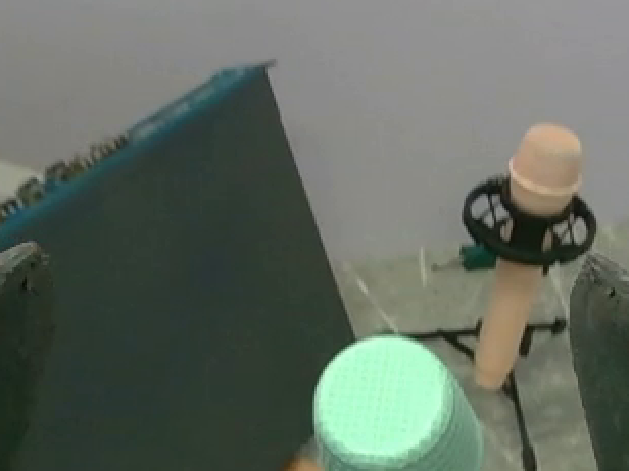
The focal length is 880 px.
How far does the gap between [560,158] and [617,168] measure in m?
0.47

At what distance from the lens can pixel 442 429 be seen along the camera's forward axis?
0.22 meters

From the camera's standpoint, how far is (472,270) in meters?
0.97

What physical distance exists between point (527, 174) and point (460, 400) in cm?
38.4

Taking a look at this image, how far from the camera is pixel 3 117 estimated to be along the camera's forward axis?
31.07 inches

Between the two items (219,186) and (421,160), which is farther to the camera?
(421,160)

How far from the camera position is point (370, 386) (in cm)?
22.9

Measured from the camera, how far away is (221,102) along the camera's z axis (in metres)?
0.66

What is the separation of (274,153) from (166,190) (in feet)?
0.41

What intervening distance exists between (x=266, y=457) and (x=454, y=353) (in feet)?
0.81

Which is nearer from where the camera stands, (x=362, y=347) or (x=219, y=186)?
(x=362, y=347)

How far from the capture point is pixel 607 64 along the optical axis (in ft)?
3.04

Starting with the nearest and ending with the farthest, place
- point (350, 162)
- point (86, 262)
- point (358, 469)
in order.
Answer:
point (358, 469) → point (86, 262) → point (350, 162)

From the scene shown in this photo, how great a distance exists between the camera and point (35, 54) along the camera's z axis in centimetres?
76.2

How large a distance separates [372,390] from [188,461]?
432 mm

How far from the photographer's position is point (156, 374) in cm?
60.8

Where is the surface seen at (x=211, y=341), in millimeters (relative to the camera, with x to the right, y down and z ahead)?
(-74, 75, 649)

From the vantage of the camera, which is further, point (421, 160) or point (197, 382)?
point (421, 160)

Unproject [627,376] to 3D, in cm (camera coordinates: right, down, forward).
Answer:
(4.3, 1.9, 12.0)

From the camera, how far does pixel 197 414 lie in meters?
0.64

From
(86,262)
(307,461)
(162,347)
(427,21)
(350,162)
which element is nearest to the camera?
(86,262)

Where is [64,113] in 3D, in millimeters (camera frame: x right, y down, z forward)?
(-226, -112, 802)

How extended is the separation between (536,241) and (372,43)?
31.1 cm
